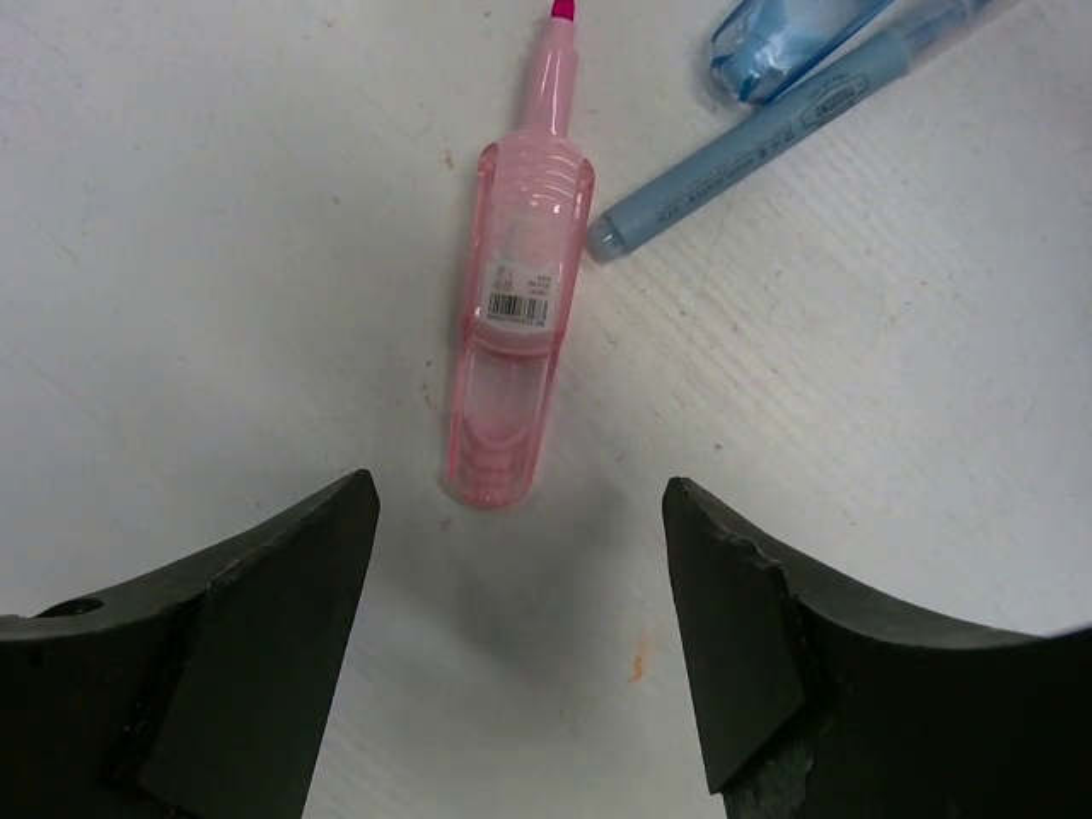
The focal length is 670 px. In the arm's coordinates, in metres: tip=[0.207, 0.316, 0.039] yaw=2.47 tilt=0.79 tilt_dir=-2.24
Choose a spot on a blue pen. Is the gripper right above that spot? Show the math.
Blue pen: pixel (939, 24)
Spot straight below the gripper: (520, 480)
Gap right in the picture: about 0.094 m
Gap up in the picture: about 0.107 m
Picture right, in the arm's axes = (cos(yaw), sin(yaw)) = (cos(2.47), sin(2.47)) = (-0.783, 0.622)
Picture up, in the arm's axes = (-sin(yaw), cos(yaw)) = (-0.622, -0.783)
Move = gap right * picture right + gap up * picture up = 0.094 * (-0.783, 0.622) + 0.107 * (-0.622, -0.783) = (-0.140, -0.025) m
Goal = tip + move = (0.207, 0.316) + (-0.140, -0.025) = (0.067, 0.291) m
Length of the move = sqrt((-0.140)^2 + (-0.025)^2) = 0.142 m
Lined up (within 0.02 m)? 0.142 >= 0.02, so no
